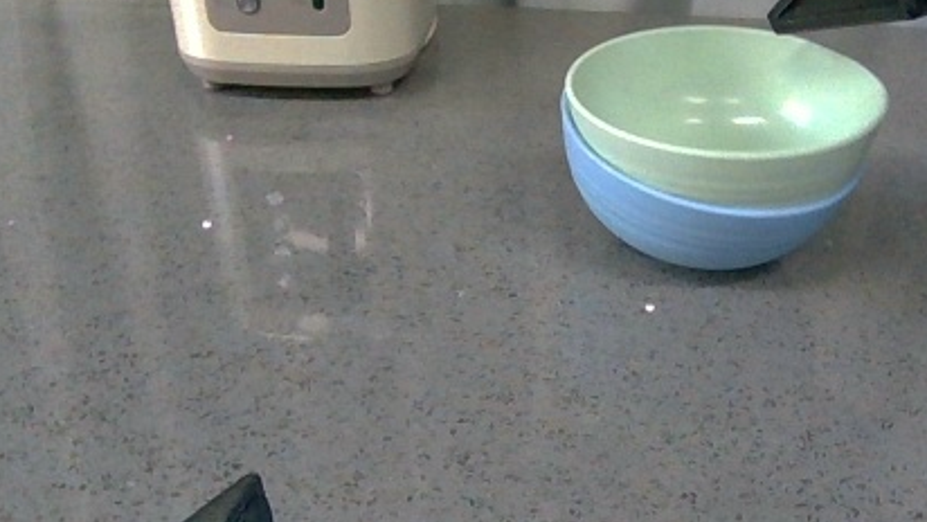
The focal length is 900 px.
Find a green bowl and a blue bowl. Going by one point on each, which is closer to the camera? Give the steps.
Green bowl: at (721, 115), depth ~ 45.5 cm
Blue bowl: at (680, 230), depth ~ 37.2 cm
Comparison: 37.2 < 45.5
Closer: blue bowl
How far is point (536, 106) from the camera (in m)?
0.577
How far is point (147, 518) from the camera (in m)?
0.266
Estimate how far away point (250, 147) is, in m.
0.506
